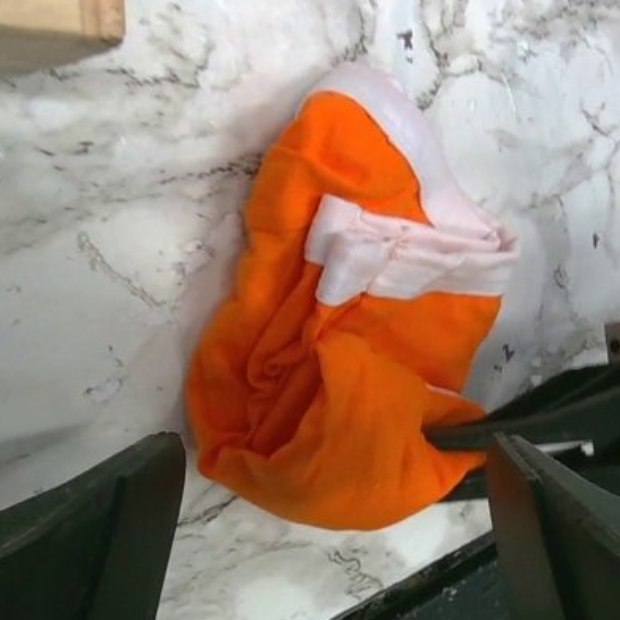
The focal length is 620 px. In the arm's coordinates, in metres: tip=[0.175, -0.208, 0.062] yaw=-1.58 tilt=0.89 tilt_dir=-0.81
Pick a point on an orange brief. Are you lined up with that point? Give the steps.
Orange brief: at (336, 351)
Going straight down, the gripper lands at: (268, 416)
Error right in the image ≈ 0.018 m
Error up in the image ≈ 0.017 m
Image right, in the arm's axes = (cos(yaw), sin(yaw)) = (cos(-1.58), sin(-1.58)) = (-0.009, -1.000)
Image up, in the arm's axes = (-sin(yaw), cos(yaw)) = (1.000, -0.009)
Move = error right × image right + error up × image up = 0.018 × (-0.009, -1.000) + 0.017 × (1.000, -0.009) = (0.017, -0.018) m
Target = tip + move = (0.175, -0.208) + (0.017, -0.018) = (0.192, -0.226) m
Distance to move = √(0.017² + (-0.018)²) = 0.025 m
Lined up (within 0.02 m)? 0.025 ≥ 0.02, so no
